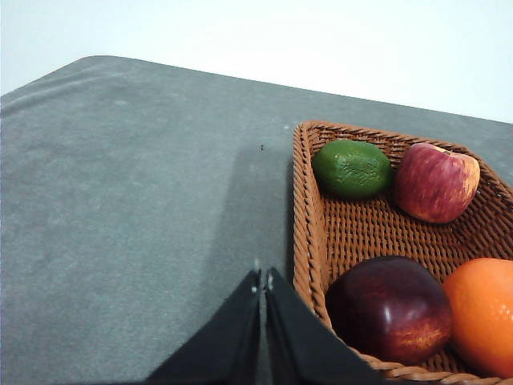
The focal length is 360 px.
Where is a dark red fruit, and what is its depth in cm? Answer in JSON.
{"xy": [390, 309], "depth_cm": 19.0}
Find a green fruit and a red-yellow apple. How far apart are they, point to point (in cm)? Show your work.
Green fruit: at (351, 168), depth ≈ 34.1 cm
Red-yellow apple: at (435, 182), depth ≈ 32.2 cm
Offset in the image plane ≈ 7.1 cm
Depth offset = 34.1 - 32.2 = 1.9 cm
Total distance = √(offset in the image plane² + depth offset²) = √(7.1² + 1.9²) = 7.3 cm
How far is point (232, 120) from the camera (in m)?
0.534
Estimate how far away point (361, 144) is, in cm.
35.7
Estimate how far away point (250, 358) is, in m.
0.091
